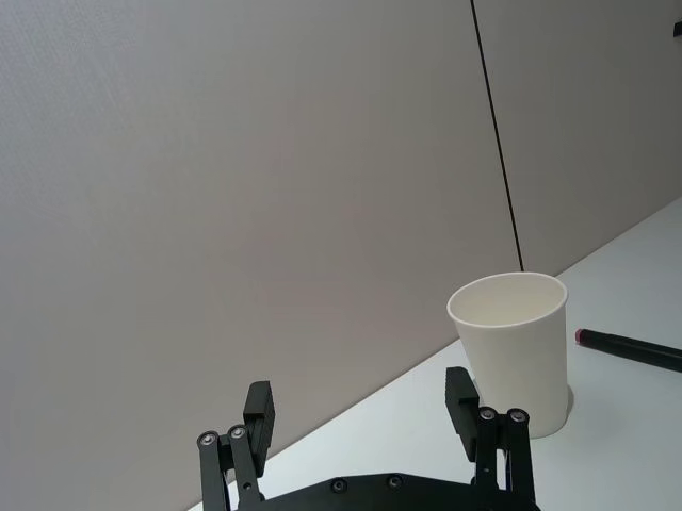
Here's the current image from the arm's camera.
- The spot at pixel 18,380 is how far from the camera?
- 293 mm
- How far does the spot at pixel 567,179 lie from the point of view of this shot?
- 535 mm
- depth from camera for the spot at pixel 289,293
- 379 mm
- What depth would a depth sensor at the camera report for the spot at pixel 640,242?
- 567 mm
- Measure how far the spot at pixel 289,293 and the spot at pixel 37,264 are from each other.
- 189 mm
